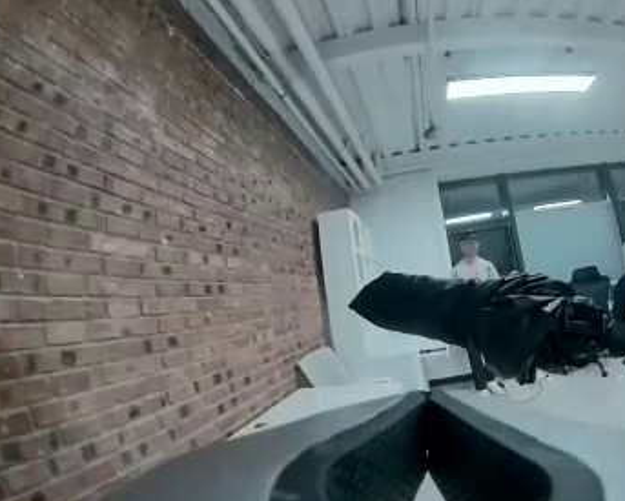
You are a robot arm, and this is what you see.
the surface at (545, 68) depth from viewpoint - 146.9 centimetres.
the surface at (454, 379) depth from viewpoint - 267.3 centimetres.
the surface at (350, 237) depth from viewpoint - 208.0 centimetres.
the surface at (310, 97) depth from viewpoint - 170.1 centimetres.
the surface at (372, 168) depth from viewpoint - 271.5 centimetres.
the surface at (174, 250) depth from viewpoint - 102.6 centimetres.
